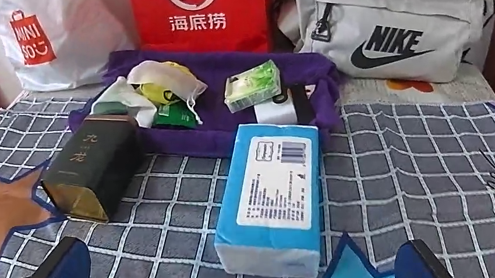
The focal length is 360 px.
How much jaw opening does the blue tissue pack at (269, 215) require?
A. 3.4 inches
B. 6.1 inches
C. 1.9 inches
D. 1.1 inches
A. 3.4 inches
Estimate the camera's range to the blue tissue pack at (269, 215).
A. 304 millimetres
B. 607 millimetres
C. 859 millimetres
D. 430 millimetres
A. 304 millimetres
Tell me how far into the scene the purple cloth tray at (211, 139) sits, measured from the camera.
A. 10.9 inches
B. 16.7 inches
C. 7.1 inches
B. 16.7 inches
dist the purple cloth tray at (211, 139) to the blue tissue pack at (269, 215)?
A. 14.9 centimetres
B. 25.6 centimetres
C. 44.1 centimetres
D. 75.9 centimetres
A. 14.9 centimetres
